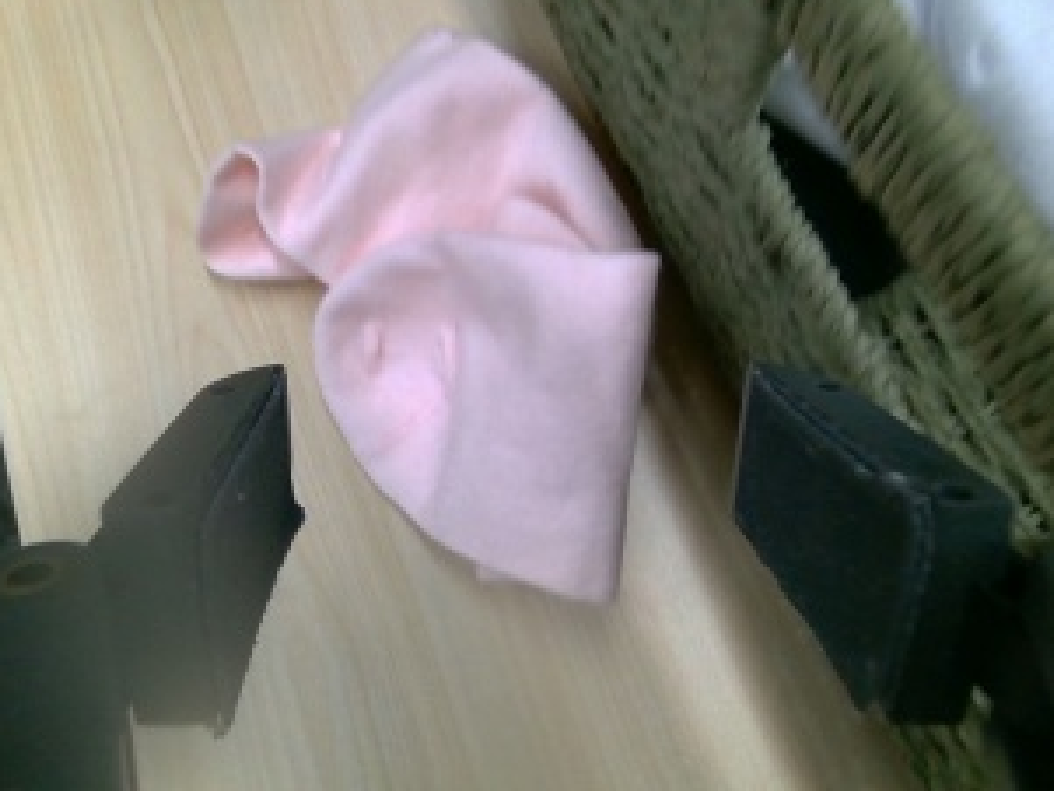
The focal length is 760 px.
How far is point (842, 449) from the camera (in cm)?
7.8
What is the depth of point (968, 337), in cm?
10.0
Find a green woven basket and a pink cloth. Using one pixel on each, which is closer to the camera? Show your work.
Green woven basket: pixel (982, 348), depth ~ 9.9 cm
Pink cloth: pixel (439, 208), depth ~ 21.0 cm
Compare the depths: 9.9 < 21.0
Closer: green woven basket
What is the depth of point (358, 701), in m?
0.201
